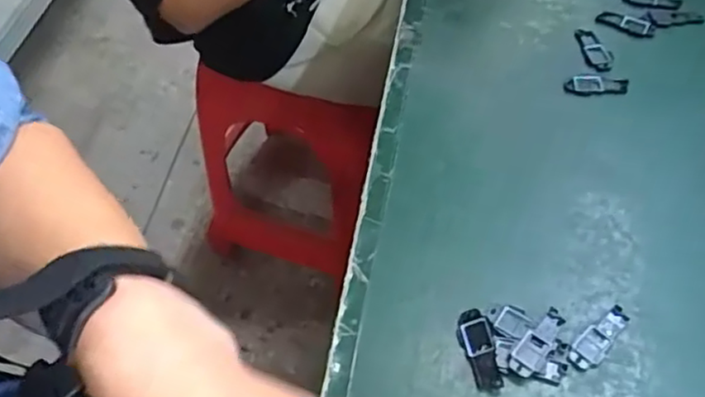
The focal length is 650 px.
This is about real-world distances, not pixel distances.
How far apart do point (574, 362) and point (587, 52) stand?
0.223m

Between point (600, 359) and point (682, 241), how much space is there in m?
0.086

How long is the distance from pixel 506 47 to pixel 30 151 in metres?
0.302

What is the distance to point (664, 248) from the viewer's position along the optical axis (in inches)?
13.67

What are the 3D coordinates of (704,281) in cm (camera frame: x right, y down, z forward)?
(18.3, 4.3, 33.6)

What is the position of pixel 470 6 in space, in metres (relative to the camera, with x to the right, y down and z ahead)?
(0.085, -0.139, 0.472)

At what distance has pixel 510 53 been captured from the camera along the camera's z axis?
446 mm

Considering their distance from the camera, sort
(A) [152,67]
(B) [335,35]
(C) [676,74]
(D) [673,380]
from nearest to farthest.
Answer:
(D) [673,380] < (C) [676,74] < (B) [335,35] < (A) [152,67]

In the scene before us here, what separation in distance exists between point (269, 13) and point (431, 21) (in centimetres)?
30.4

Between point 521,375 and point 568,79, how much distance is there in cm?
20.7

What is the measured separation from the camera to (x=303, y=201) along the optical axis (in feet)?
4.094

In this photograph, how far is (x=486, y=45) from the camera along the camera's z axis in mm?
452

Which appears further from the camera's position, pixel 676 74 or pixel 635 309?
pixel 676 74

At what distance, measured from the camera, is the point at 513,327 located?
1.058 ft

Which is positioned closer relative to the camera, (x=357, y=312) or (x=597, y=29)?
(x=357, y=312)

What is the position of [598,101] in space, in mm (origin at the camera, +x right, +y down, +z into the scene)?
(159, -63, 419)

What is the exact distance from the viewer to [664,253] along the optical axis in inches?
13.62

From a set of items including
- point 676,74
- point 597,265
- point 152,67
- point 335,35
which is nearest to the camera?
point 597,265

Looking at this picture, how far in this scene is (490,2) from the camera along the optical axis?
47.1 centimetres

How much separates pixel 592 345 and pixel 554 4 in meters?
0.261

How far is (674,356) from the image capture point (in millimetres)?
313

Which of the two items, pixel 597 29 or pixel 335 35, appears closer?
pixel 597 29

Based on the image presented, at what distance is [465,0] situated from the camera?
474 mm
